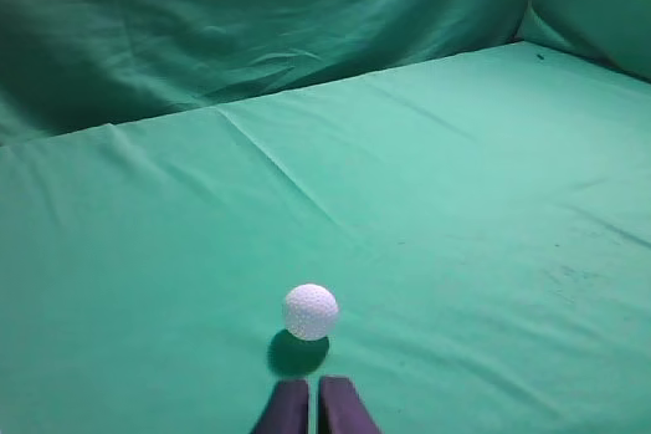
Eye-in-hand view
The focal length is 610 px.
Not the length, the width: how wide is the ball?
38 mm
